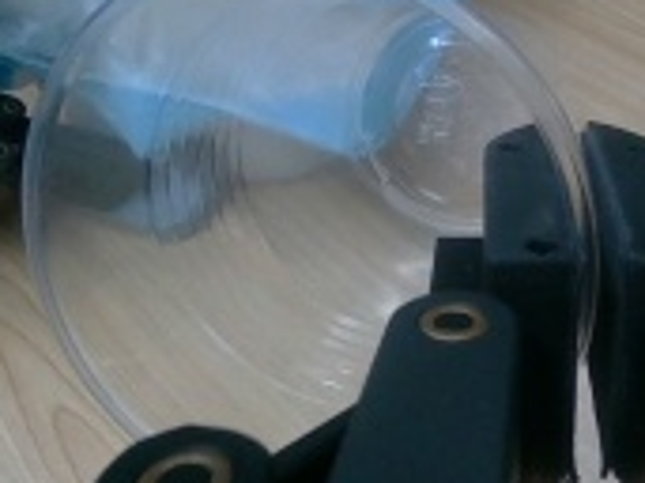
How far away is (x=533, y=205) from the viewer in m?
0.088

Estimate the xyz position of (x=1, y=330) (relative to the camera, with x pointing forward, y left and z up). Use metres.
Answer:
(0.324, 0.111, -0.030)

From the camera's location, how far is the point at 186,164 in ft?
0.541

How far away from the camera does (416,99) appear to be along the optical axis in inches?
6.23

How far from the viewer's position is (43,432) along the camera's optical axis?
29.6 centimetres

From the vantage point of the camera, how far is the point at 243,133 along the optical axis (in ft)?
0.542

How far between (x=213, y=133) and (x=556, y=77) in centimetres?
22.9

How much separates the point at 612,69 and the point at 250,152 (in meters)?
0.239

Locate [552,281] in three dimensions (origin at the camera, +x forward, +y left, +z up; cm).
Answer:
(7.8, -2.2, -0.4)

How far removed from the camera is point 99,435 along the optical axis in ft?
0.954

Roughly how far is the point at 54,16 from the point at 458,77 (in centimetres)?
16.5

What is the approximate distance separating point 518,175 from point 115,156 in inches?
3.59

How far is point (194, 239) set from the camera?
165 mm

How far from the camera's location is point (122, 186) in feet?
0.532

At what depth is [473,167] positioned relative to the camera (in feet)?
0.498

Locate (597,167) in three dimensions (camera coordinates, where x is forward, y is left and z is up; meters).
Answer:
(0.096, -0.034, 0.009)

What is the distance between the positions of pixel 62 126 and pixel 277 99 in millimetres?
39

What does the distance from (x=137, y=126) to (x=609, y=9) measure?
0.285 m
